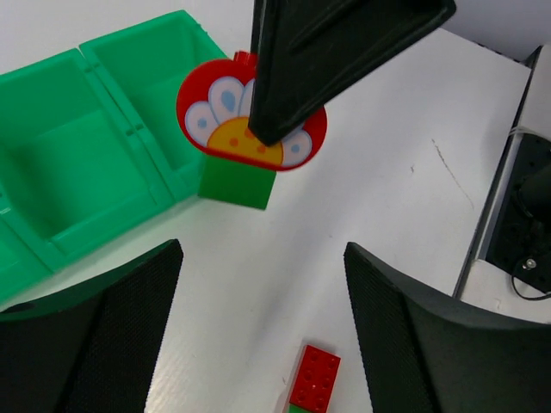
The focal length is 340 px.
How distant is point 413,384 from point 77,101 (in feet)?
1.364

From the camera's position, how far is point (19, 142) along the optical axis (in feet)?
1.180

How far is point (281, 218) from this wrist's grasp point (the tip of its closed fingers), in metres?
0.212

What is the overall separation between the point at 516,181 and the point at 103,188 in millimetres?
463

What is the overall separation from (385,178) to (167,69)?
29.4cm

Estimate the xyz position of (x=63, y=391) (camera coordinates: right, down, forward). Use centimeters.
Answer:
(-4.5, 3.9, 7.1)

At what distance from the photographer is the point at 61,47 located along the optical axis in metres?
0.432

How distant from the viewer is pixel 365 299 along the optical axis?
11.7 centimetres

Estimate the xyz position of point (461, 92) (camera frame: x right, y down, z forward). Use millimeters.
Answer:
(259, -160, 460)

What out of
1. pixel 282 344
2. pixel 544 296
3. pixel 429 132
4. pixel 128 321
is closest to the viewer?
pixel 128 321

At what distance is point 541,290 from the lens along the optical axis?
0.342 m

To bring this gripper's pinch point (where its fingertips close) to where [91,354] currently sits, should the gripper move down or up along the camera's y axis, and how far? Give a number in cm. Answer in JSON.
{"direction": "down", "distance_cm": 1.7}

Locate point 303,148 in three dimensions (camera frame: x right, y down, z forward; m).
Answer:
(0.012, -0.025, 0.142)

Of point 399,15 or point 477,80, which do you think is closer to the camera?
point 399,15

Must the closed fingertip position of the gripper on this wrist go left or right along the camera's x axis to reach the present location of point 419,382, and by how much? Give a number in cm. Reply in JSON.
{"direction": "right", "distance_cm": 3.8}

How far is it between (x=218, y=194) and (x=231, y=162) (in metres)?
0.016

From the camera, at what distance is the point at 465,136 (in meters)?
0.428

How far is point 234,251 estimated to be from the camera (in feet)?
1.120

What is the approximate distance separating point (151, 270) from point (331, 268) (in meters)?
0.249

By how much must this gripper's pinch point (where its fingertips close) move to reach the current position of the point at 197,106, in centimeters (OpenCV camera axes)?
(-2.3, -5.7, -2.1)

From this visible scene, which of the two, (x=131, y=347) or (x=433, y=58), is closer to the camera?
(x=131, y=347)

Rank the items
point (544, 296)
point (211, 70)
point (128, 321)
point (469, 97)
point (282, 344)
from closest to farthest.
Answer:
1. point (128, 321)
2. point (211, 70)
3. point (282, 344)
4. point (544, 296)
5. point (469, 97)

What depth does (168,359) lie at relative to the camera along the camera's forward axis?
0.971 ft

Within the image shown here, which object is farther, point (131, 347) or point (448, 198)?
point (448, 198)

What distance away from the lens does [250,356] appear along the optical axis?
0.303 meters

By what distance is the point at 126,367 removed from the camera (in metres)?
0.099

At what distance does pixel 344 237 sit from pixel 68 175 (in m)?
0.301
